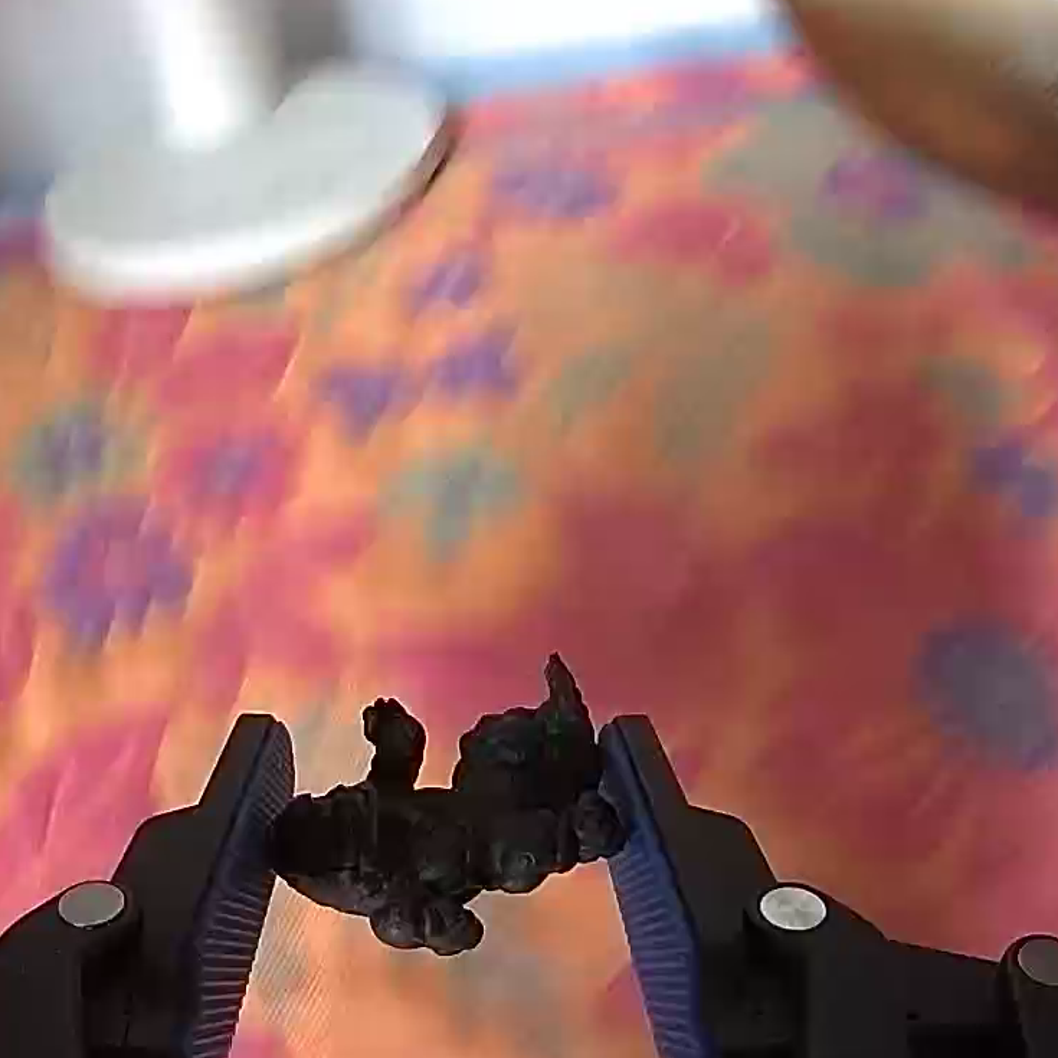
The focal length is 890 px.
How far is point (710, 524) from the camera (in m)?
0.18
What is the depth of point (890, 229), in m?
0.26
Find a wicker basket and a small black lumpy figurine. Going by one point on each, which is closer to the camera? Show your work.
Wicker basket: pixel (949, 66), depth ≈ 20.5 cm
Small black lumpy figurine: pixel (446, 825), depth ≈ 10.1 cm
Comparison: 10.1 < 20.5
Closer to the camera: small black lumpy figurine
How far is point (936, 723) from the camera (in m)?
0.14
